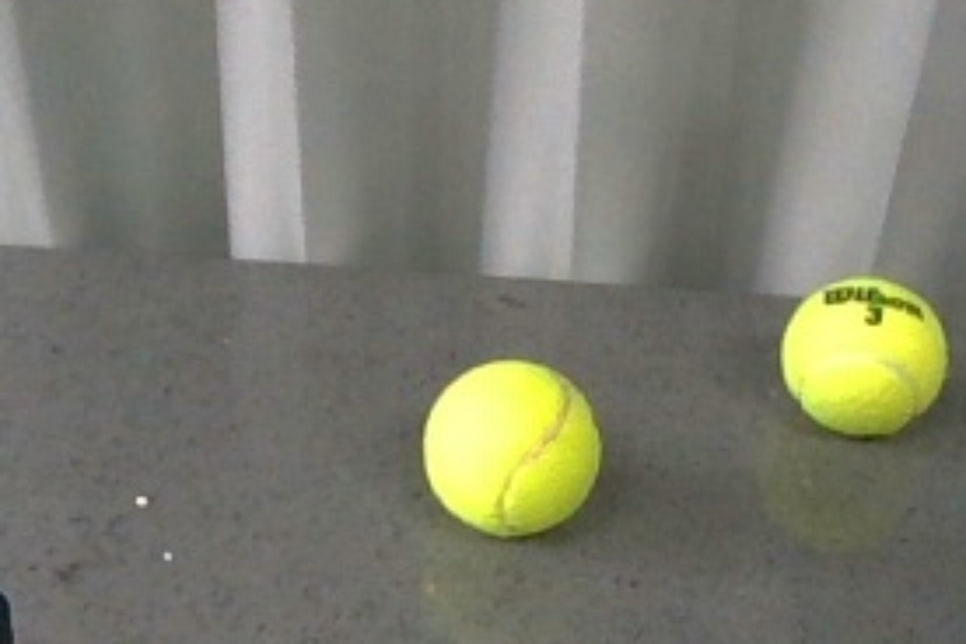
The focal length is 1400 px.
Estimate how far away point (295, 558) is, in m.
0.521
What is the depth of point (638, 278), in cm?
72.7
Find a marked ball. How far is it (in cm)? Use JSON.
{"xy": [862, 341], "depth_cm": 58.7}
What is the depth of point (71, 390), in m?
0.612
